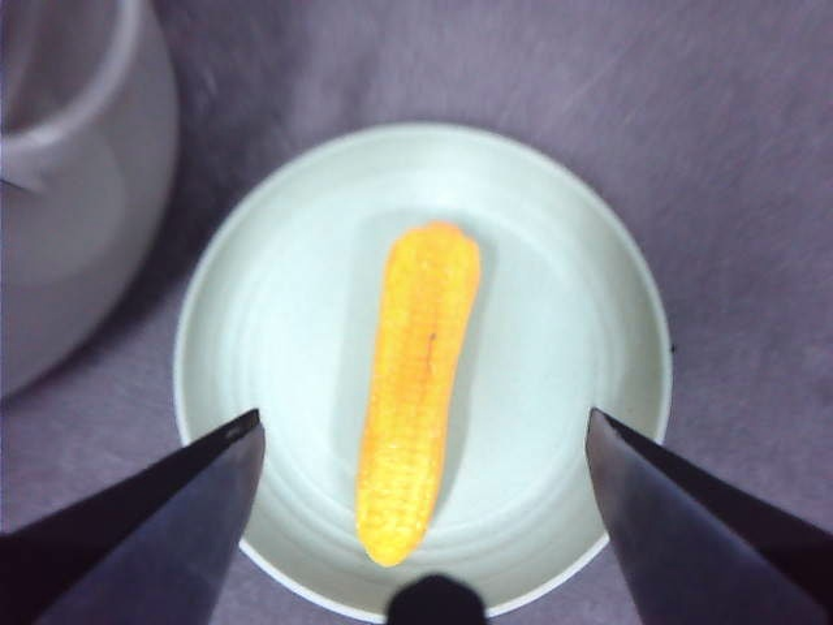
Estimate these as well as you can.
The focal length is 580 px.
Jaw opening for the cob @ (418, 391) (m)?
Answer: 0.031
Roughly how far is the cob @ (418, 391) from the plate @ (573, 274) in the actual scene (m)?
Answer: 0.092
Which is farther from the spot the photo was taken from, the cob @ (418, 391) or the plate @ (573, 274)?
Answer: plate
